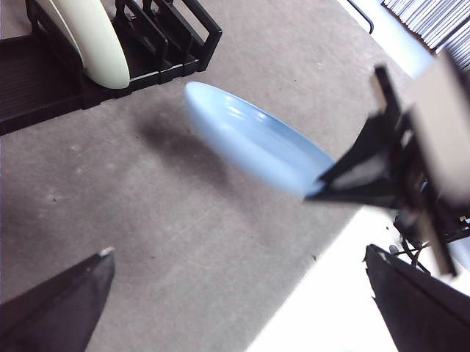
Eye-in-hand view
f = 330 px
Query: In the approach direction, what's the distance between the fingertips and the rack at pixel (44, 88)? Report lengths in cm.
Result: Around 31.3 centimeters forward.
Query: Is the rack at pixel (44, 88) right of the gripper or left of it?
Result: Left for the rack at pixel (44, 88).
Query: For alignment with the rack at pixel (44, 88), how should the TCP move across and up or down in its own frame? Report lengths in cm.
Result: Go 23.9 centimeters left and 2.9 centimeters up.
